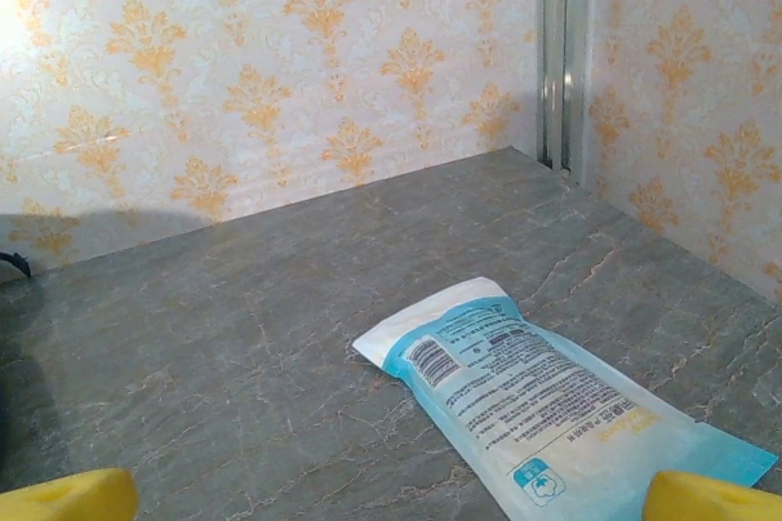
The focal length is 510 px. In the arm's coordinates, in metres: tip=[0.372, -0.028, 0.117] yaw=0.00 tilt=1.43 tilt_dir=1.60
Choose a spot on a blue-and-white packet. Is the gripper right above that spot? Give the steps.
Blue-and-white packet: pixel (552, 424)
Going straight down, the gripper lands: below the picture
Offset right in the picture: about 0.053 m
Offset up in the picture: about 0.094 m
Picture right, in the arm's axes = (cos(yaw), sin(yaw)) = (cos(0.00), sin(0.00)) = (1.000, 0.000)
Picture up, in the arm's axes = (-sin(yaw), cos(yaw)) = (0.000, 1.000)
Move = offset right * picture right + offset up * picture up = 0.053 * (1.000, 0.000) + 0.094 * (0.000, 1.000) = (0.053, 0.094) m
Target = tip + move = (0.372, -0.028) + (0.053, 0.094) = (0.425, 0.066) m
Distance to move = sqrt(0.053^2 + 0.094^2) = 0.108 m
Lined up (within 0.02 m)? 0.108 >= 0.02, so no
